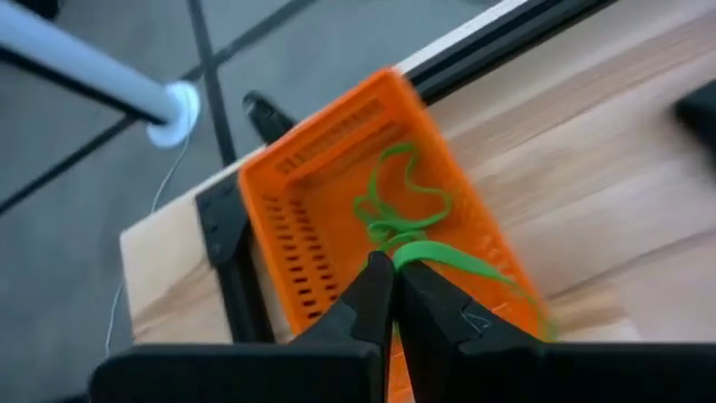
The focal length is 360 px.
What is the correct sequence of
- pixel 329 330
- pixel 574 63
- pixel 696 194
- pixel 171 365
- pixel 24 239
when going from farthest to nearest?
pixel 24 239 > pixel 574 63 > pixel 696 194 > pixel 329 330 > pixel 171 365

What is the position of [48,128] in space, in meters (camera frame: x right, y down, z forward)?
(-1.668, -0.410, 1.914)

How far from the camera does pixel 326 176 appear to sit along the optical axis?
250 millimetres

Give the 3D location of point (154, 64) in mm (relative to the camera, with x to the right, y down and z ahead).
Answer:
(-969, -660, 1688)

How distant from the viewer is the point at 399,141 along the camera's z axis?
0.24 metres

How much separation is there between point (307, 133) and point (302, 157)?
0.02 m

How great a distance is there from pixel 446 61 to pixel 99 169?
1.95m

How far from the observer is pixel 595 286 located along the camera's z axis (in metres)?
0.19

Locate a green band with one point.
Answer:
[449, 260]

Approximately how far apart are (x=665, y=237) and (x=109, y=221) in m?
1.90

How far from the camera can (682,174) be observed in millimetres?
184

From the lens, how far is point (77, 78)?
1166 millimetres

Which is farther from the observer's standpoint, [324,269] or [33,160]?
[33,160]

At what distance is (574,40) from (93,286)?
1.91 meters

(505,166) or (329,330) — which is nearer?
(329,330)

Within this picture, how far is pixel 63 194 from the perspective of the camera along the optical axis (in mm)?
1755

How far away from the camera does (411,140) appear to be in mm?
235

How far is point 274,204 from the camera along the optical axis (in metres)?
0.23

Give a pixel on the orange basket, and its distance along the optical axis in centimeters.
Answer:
(324, 202), 25.4 centimeters
